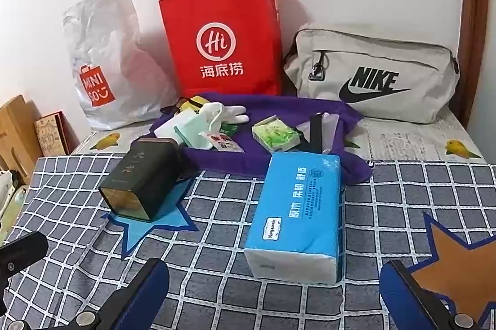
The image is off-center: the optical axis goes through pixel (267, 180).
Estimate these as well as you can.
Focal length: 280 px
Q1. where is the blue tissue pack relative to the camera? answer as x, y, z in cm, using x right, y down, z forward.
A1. (1.7, 5.2, 25.4)

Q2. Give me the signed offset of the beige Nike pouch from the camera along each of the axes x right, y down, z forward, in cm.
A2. (15.4, -23.0, 48.1)

